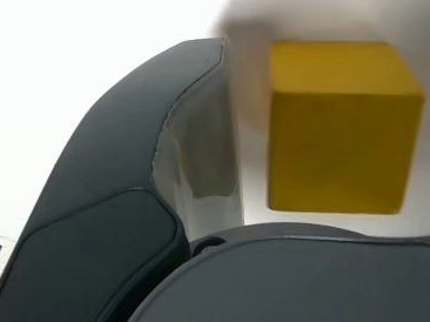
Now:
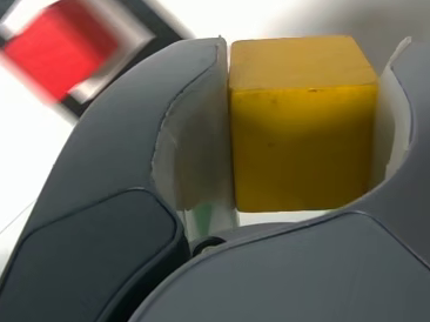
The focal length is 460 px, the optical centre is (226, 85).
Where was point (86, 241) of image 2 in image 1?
on the gripper
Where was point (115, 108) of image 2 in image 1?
on the gripper
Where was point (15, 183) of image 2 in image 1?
out of view
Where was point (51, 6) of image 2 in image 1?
out of view
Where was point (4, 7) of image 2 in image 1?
out of view
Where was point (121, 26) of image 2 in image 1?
out of view
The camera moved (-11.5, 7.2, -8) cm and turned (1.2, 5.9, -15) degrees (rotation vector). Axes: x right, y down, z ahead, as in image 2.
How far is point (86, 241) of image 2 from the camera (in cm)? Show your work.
In image 1: it moves with the camera, so can't triangulate
Depth ≈ 6.7 cm
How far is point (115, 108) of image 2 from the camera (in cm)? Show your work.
In image 1: it moves with the camera, so can't triangulate
Depth ≈ 9.2 cm
